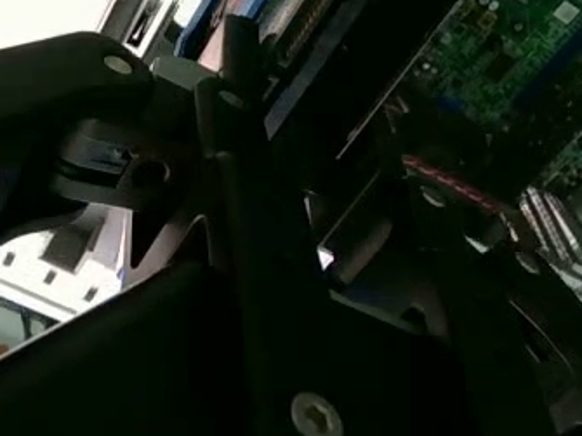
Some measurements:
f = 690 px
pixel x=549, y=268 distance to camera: 5.0 in
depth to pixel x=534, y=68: 18.6 in
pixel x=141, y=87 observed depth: 4.2 in
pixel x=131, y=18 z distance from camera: 11.4 in
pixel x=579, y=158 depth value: 20.3 in
